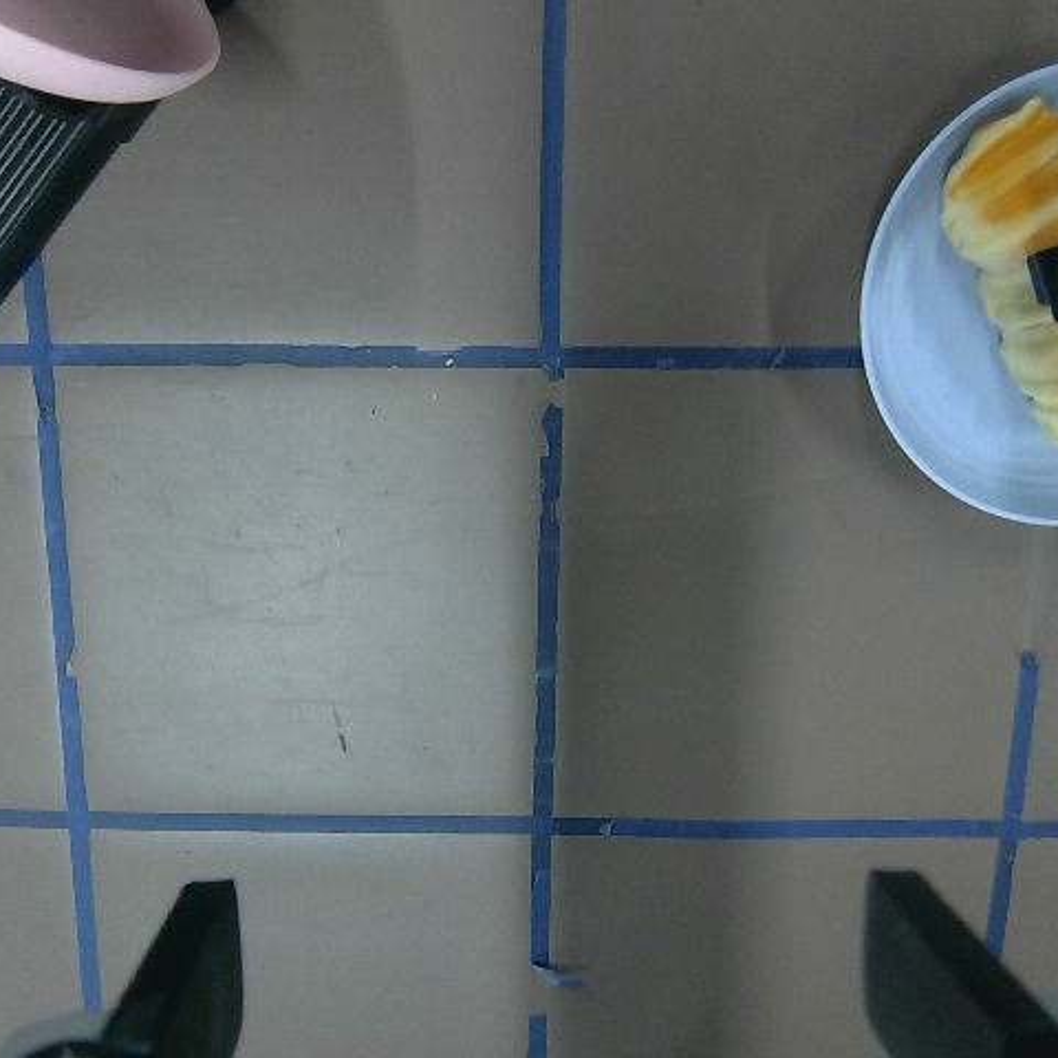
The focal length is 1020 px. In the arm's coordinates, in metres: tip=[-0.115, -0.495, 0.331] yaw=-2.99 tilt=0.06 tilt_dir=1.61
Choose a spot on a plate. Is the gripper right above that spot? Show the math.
Plate: at (955, 397)
Going straight down, the gripper lands at: (499, 531)
Gap right in the picture ≈ 0.213 m
Gap up in the picture ≈ 0.059 m
Picture right, in the arm's axes = (cos(yaw), sin(yaw)) = (cos(-2.99), sin(-2.99)) = (-0.989, -0.151)
Picture up, in the arm's axes = (-sin(yaw), cos(yaw)) = (0.151, -0.989)
Move = gap right × picture right + gap up × picture up = 0.213 × (-0.989, -0.151) + 0.059 × (0.151, -0.989) = (-0.202, -0.091) m
New position = tip + move = (-0.115, -0.495) + (-0.202, -0.091) = (-0.317, -0.586) m
Distance to move = √((-0.202)² + (-0.091)²) = 0.222 m
Lined up (within 0.02 m)? 0.222 ≥ 0.02, so no
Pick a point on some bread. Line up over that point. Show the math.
Bread: at (1023, 195)
Going straight down, the gripper lands at: (499, 531)
Gap right in the picture ≈ 0.216 m
Gap up in the picture ≈ 0.144 m
Picture right, in the arm's axes = (cos(yaw), sin(yaw)) = (cos(-2.99), sin(-2.99)) = (-0.989, -0.151)
Picture up, in the arm's axes = (-sin(yaw), cos(yaw)) = (0.151, -0.989)
Move = gap right × picture right + gap up × picture up = 0.216 × (-0.989, -0.151) + 0.144 × (0.151, -0.989) = (-0.192, -0.175) m
New position = tip + move = (-0.115, -0.495) + (-0.192, -0.175) = (-0.307, -0.670) m
Distance to move = √((-0.192)² + (-0.175)²) = 0.260 m
Lined up already (within 0.02 m)? 0.260 ≥ 0.02, so no
